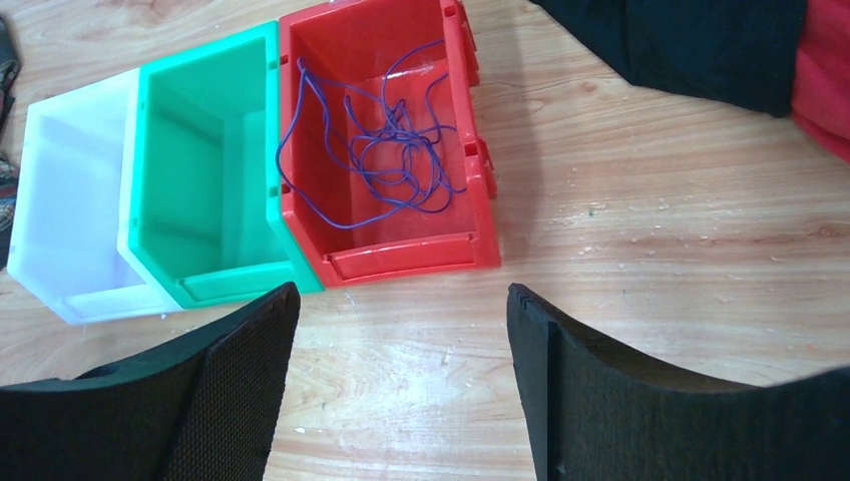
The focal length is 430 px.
The lateral correction needed for the green plastic bin @ [210, 241] is to the left.
The red plastic bin @ [352, 37] is positioned to the gripper's left.
The gap from the gripper tips to the white bin @ [69, 266] is around 35.4 cm.
